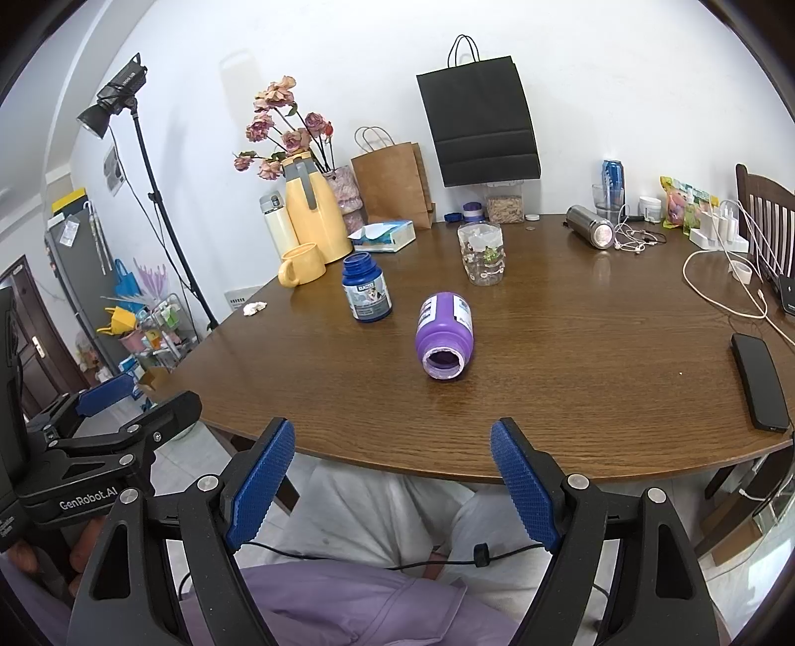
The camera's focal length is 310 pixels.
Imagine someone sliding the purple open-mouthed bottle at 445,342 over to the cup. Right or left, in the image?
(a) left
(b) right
(a)

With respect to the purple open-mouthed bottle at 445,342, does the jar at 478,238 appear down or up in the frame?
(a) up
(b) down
(a)

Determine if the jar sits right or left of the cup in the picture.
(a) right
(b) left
(a)

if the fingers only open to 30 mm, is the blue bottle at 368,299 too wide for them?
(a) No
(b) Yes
(b)

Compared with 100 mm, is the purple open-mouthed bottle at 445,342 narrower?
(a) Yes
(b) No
(a)

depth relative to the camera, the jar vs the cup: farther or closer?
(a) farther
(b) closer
(b)

